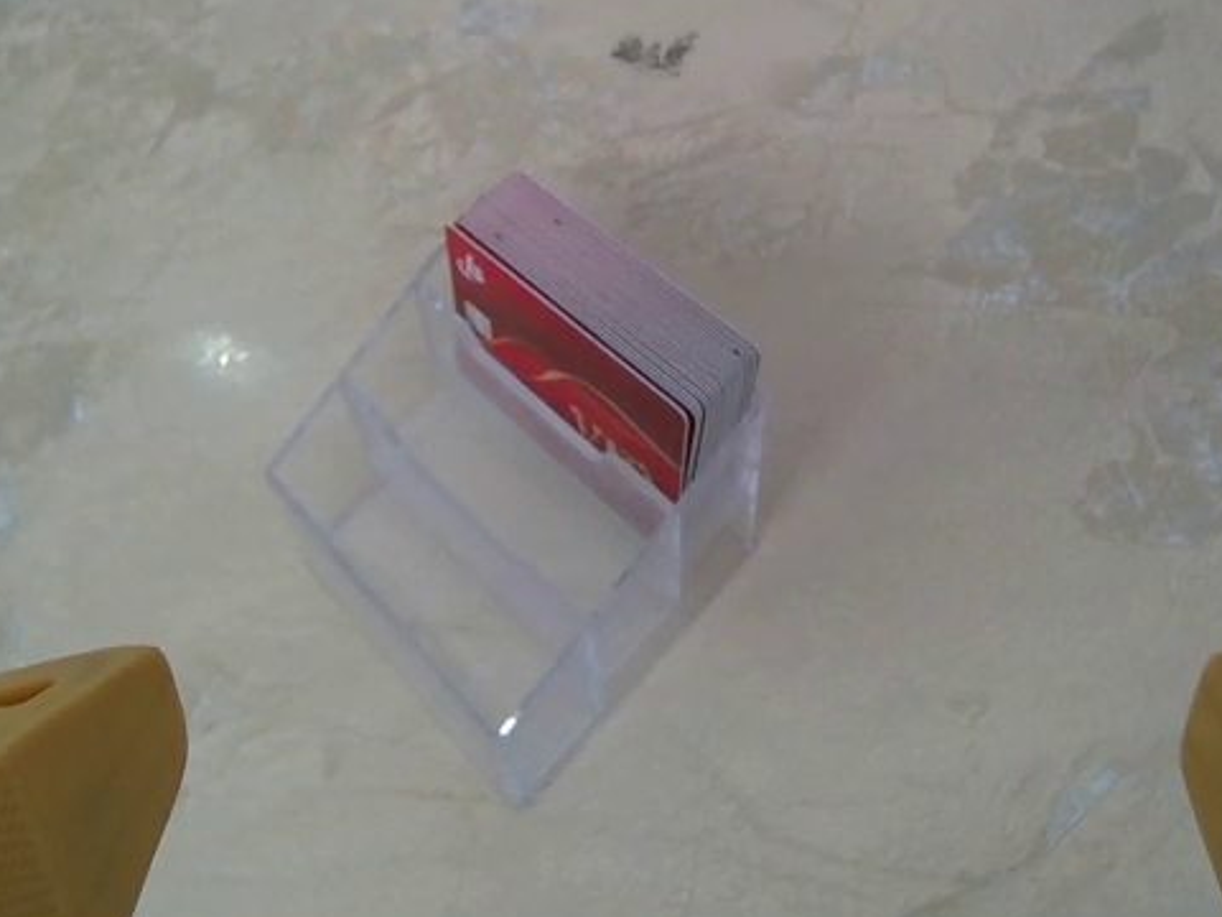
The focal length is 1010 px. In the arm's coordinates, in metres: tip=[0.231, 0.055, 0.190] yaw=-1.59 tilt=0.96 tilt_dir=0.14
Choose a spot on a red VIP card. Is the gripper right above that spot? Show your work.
Red VIP card: pixel (568, 368)
Going straight down, the gripper lands at: (847, 796)
Error right in the picture: about -0.054 m
Error up in the picture: about 0.091 m
Picture right, in the arm's axes = (cos(yaw), sin(yaw)) = (cos(-1.59), sin(-1.59)) = (-0.019, -1.000)
Picture up, in the arm's axes = (-sin(yaw), cos(yaw)) = (1.000, -0.019)
Move = error right * picture right + error up * picture up = -0.054 * (-0.019, -1.000) + 0.091 * (1.000, -0.019) = (0.092, 0.052) m
New position = tip + move = (0.231, 0.055) + (0.092, 0.052) = (0.323, 0.107) m
Distance to move = sqrt(0.092^2 + 0.052^2) = 0.106 m
Lined up (within 0.02 m)? 0.106 >= 0.02, so no
